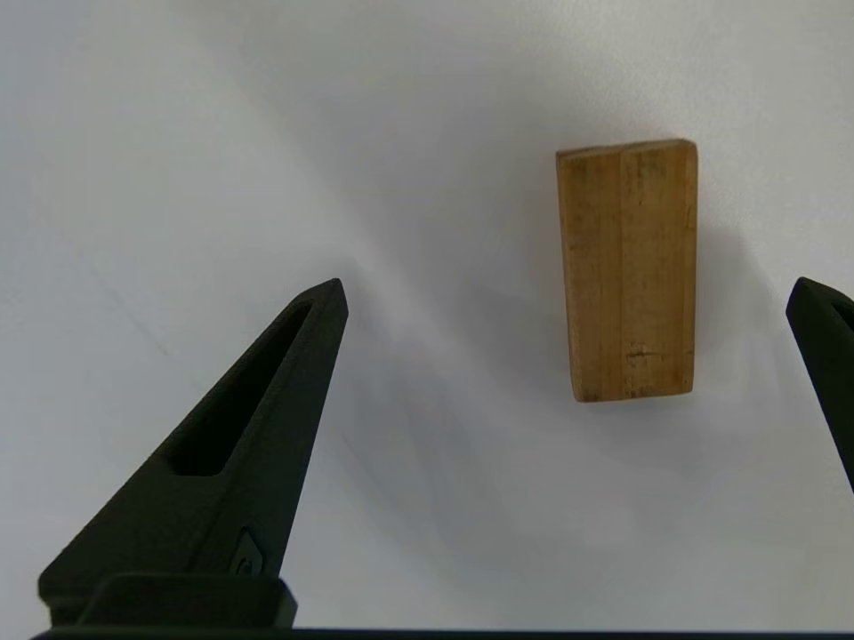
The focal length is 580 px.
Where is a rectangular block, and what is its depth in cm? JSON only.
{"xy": [627, 185], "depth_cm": 13.2}
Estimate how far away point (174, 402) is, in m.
0.179
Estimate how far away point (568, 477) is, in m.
0.194
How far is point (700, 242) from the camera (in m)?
0.167
